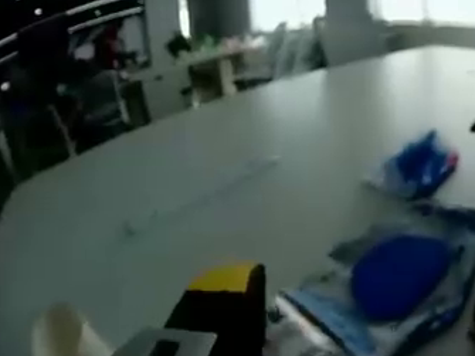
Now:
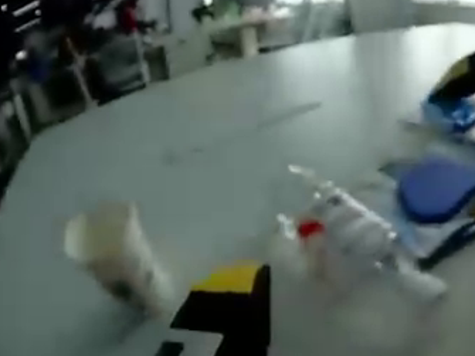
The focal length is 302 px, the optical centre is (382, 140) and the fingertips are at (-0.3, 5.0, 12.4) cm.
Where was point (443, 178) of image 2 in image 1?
[401, 261]
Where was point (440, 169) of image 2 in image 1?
[398, 250]
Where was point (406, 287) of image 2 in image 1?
out of view
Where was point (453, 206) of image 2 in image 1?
[412, 297]
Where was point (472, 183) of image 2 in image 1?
[436, 264]
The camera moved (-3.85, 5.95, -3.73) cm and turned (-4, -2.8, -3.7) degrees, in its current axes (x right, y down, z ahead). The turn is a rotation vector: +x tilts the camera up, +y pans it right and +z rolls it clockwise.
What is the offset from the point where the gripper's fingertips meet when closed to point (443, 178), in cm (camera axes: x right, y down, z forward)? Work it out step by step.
In image 1: (401, 261)
Lens distortion: too large to triangulate
Depth ≈ 31.6 cm
Right of the camera = (x - centre x) × depth / focal length = (443 - 382) × 31.6 / 302 = 6.4 cm
Down from the camera = (y - centre y) × depth / focal length = (178 - 140) × 31.6 / 302 = 4.0 cm
Offset = (right, down, depth) - fingertips = (6.4, 4.0, 31.6) - (-0.3, 5.0, 12.4) = (6.7, -1.0, 19.2) cm
Would closing now pinch that exact spot? no
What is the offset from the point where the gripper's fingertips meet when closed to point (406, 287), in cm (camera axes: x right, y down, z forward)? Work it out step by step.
In image 1: out of view, so can't triangulate
Depth ≈ 17.6 cm
Right of the camera ≈ 1.5 cm
Down from the camera ≈ 9.3 cm
Offset = (right, down, depth) - fingertips = (1.5, 9.3, 17.6) - (-0.3, 5.0, 12.4) = (1.8, 4.3, 5.2) cm
Would closing now pinch that exact spot? no
